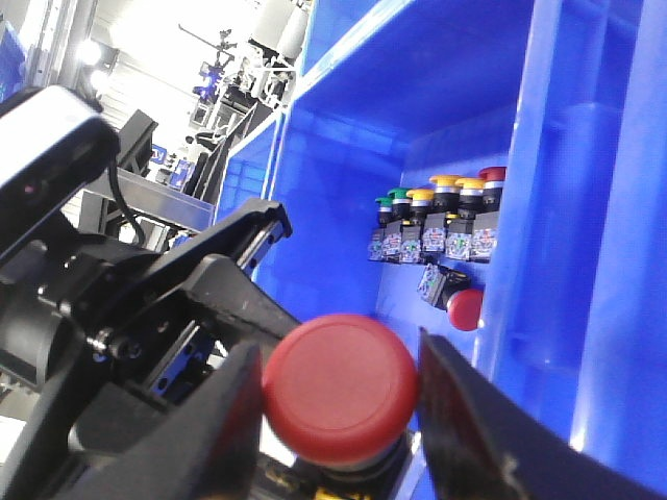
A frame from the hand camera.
Looking through the camera, point (274, 195) is about 58.9 centimeters away.
The segment joining point (69, 25) and point (460, 364) has a length of 99.9 centimeters.
The distance from the camera to point (69, 25) is 88.8 centimeters.
The camera is separated from point (49, 268) by 19.2 centimeters.
The range from the camera to point (327, 291) is 61.2 centimeters.
